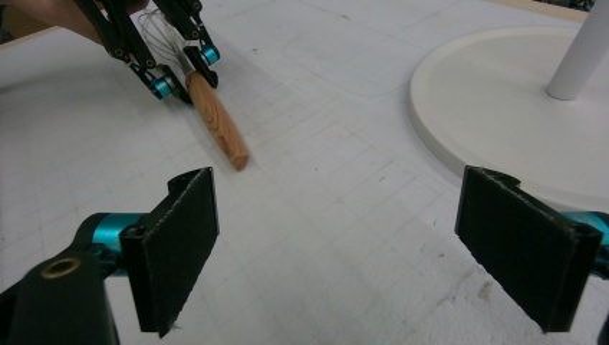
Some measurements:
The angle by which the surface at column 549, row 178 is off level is 4°.
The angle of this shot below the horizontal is 48°.
